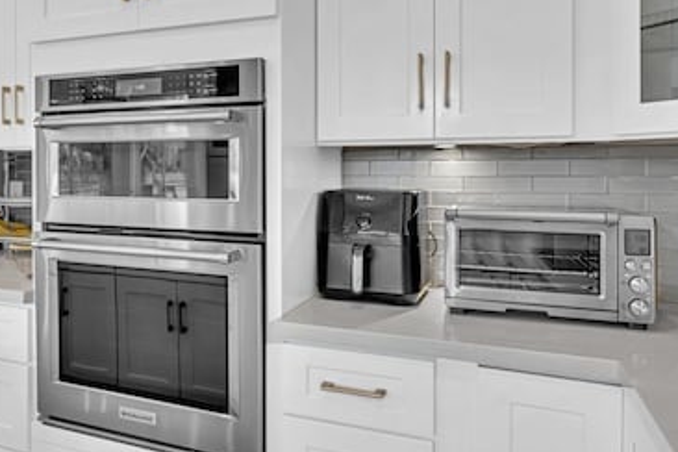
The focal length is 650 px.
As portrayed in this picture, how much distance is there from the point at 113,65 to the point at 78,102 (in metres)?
0.16

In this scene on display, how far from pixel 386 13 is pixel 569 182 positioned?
751 millimetres

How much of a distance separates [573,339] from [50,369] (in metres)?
1.50

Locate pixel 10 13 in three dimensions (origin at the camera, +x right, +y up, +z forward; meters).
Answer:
(-1.28, 0.83, 2.34)

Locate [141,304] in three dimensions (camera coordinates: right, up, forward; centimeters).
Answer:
(-59, -23, 189)

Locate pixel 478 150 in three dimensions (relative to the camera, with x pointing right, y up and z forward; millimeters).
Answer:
(435, 243, 2128)

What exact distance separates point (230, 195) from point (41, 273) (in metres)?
0.72

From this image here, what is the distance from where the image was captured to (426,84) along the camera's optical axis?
1.86 meters

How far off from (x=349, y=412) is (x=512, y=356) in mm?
422

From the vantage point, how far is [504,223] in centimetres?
181

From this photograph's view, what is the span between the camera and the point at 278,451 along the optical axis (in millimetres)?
1760

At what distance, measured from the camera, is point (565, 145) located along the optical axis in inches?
79.6

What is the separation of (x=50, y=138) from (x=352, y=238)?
993mm

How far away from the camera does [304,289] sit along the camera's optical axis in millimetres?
1910

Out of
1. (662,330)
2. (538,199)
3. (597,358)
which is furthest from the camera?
(538,199)

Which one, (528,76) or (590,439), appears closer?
(590,439)

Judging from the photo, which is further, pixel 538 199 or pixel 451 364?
pixel 538 199

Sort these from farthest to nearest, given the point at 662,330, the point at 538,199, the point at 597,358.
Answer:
the point at 538,199
the point at 662,330
the point at 597,358

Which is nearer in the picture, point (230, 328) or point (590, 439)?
point (590, 439)

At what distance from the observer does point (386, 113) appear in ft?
6.23

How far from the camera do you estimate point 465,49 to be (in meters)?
1.83

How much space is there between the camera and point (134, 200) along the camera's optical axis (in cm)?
187

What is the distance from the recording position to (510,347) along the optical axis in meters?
1.54
